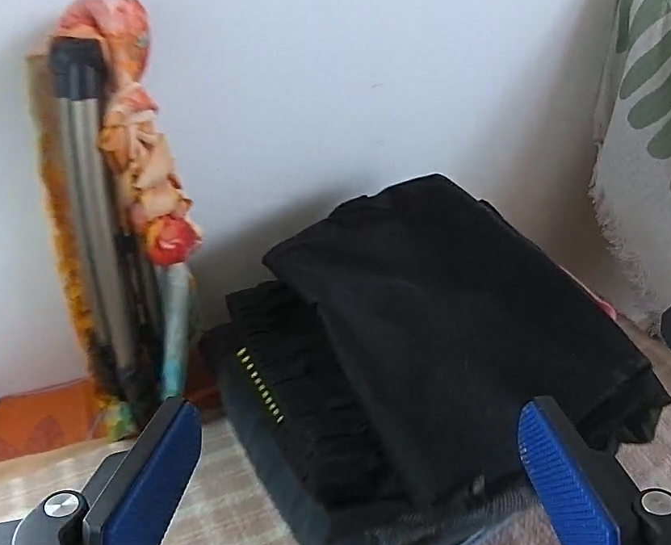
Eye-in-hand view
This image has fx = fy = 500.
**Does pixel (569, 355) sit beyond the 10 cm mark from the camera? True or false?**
true

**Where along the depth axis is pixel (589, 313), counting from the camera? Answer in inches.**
Somewhere near 10.7 in.

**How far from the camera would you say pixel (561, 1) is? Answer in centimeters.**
43.8 cm or so.

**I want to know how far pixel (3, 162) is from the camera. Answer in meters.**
0.290 m.

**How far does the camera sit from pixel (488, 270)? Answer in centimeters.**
33.6 cm from the camera.

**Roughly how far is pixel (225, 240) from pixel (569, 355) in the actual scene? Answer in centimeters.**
approx 28.6 cm

